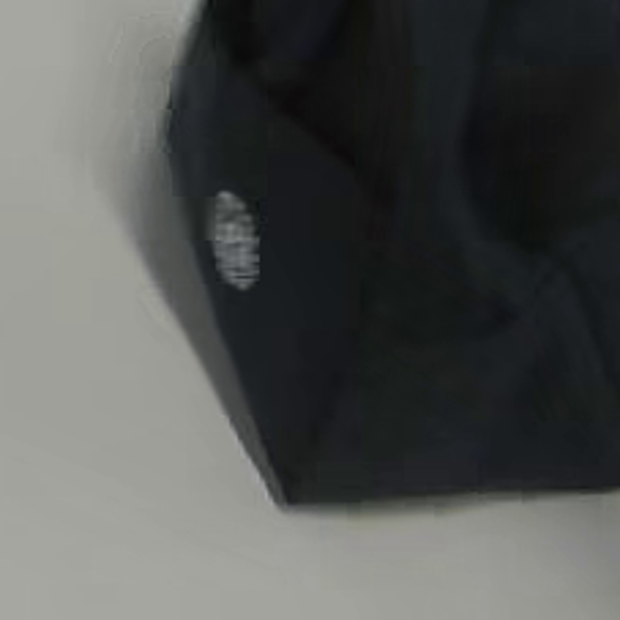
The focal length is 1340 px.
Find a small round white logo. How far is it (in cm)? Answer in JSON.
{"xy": [230, 217], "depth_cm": 44.6}
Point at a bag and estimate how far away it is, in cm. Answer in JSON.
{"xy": [419, 135], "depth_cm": 36.7}
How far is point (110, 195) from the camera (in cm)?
54.9
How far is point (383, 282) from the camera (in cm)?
38.0
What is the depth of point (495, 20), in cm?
39.3
